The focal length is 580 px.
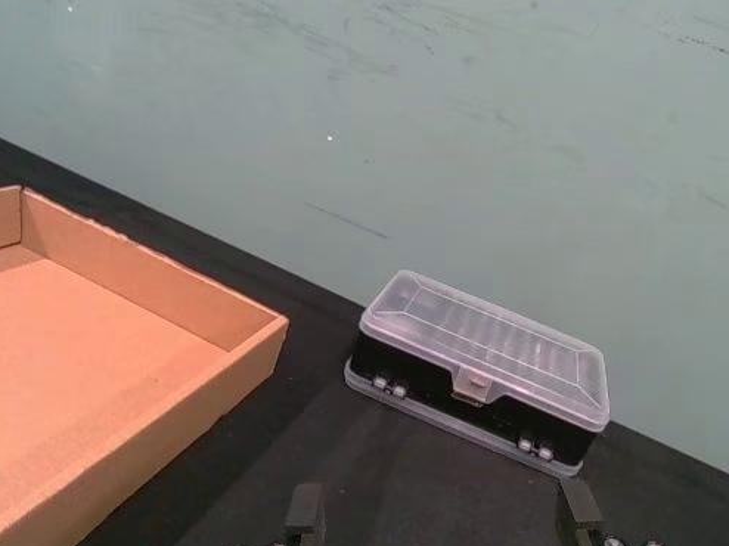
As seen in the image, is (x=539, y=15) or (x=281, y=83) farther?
(x=281, y=83)

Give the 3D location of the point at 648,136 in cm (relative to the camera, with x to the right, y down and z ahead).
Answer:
(29.0, -13.9, 58.0)

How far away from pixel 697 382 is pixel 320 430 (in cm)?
51.6

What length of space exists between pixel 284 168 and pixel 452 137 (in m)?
0.23

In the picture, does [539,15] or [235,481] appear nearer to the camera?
[235,481]

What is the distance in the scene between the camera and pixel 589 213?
62.7 cm

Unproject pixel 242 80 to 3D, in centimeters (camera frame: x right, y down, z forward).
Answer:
(-15.0, -23.9, 74.1)

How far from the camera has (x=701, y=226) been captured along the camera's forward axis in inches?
23.04

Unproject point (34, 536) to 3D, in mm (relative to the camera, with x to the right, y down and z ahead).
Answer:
(-109, 87, 193)

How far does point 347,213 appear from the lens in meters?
0.74

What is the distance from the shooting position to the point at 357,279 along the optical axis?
2.518ft

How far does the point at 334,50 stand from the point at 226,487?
54.8cm

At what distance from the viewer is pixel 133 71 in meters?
0.80

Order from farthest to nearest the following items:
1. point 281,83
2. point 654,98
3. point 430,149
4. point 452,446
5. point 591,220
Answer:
point 281,83
point 430,149
point 591,220
point 654,98
point 452,446

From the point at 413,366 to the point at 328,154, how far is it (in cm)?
44.2

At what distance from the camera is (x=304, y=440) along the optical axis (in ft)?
1.01

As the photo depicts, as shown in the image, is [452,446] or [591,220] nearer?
[452,446]

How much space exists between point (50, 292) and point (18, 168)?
0.19 m

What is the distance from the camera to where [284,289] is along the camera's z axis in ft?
1.46

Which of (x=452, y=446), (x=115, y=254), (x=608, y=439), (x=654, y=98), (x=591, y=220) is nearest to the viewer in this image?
(x=452, y=446)

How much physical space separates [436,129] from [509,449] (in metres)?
0.42

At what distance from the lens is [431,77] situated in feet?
2.13

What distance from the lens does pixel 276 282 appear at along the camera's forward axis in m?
0.45
